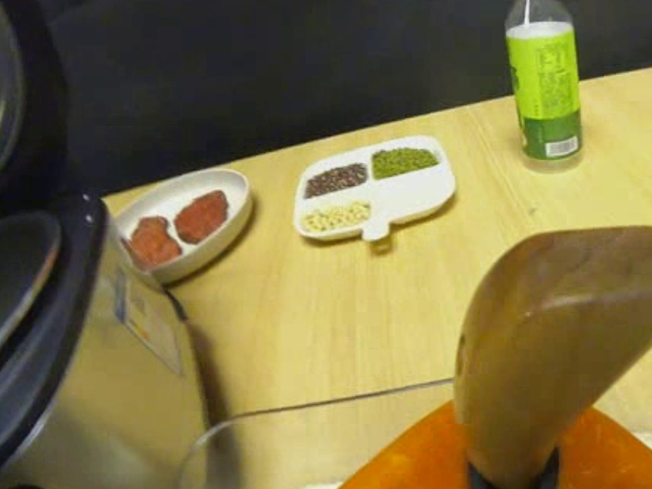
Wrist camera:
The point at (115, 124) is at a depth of 69 cm.
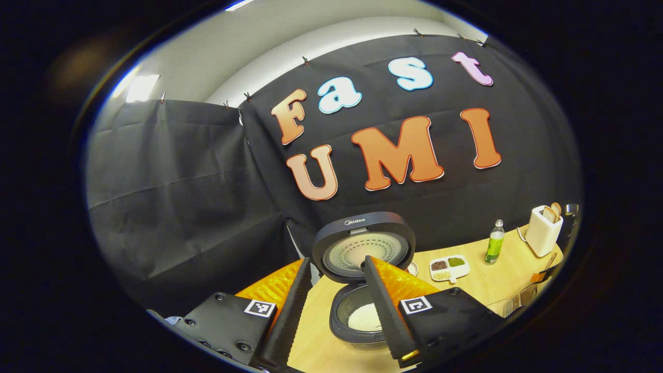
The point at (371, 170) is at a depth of 74 cm.
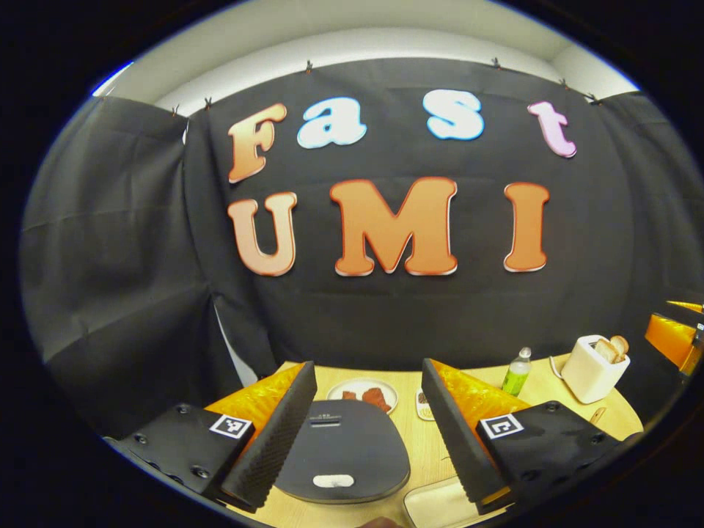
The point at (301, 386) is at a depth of 11 cm.
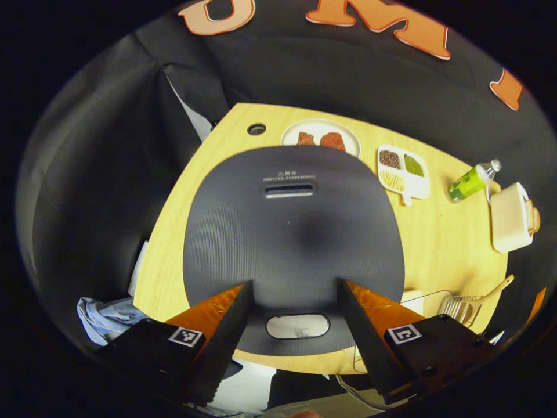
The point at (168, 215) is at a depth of 45 cm.
